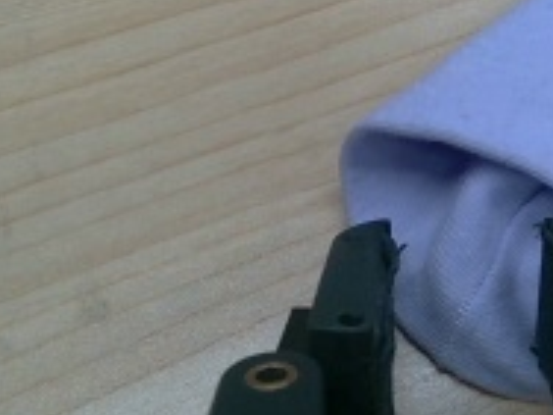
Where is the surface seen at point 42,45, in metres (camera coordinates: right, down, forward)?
(-0.047, -0.033, 0.144)

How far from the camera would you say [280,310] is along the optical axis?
111 mm

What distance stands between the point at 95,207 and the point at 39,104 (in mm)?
27

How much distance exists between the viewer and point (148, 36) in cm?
14.2

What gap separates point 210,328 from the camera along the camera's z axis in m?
0.11

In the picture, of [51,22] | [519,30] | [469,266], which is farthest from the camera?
[51,22]

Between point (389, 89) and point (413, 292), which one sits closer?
point (413, 292)

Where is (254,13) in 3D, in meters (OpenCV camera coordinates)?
(-0.004, -0.042, 0.142)

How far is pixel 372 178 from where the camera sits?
101 mm

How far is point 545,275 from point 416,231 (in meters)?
0.02

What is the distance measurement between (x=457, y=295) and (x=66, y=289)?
2.68 inches

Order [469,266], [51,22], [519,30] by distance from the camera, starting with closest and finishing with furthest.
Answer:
[469,266] → [519,30] → [51,22]

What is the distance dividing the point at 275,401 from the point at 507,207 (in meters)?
0.05

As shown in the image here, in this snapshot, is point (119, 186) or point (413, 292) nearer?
point (413, 292)

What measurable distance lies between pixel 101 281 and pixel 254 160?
0.04 meters

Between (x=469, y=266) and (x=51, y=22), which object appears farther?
(x=51, y=22)

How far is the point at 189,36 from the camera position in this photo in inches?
5.56

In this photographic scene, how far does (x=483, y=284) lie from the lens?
0.09 metres

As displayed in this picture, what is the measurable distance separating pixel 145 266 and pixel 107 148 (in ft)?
0.09

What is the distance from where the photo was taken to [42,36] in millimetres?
145

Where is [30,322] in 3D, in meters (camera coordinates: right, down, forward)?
(-0.041, 0.020, 0.116)

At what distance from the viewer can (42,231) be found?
0.406 feet

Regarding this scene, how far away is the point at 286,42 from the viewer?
0.14 m
